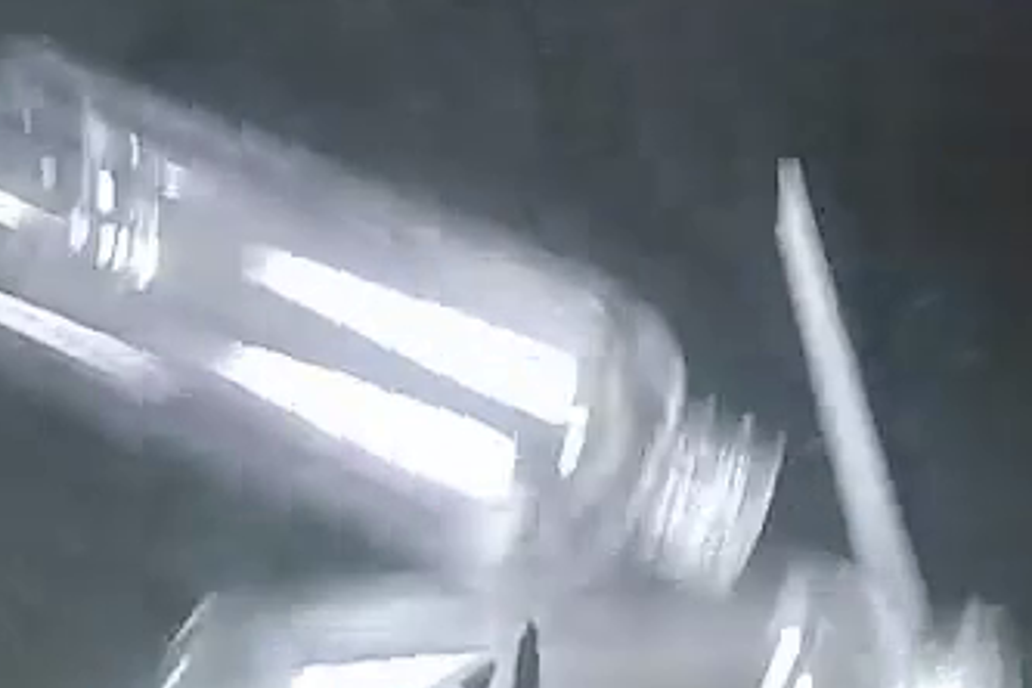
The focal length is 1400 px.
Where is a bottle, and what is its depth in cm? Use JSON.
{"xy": [336, 336], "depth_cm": 22.1}
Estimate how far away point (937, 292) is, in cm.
21.5
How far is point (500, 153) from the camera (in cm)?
21.7
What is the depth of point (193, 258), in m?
0.222
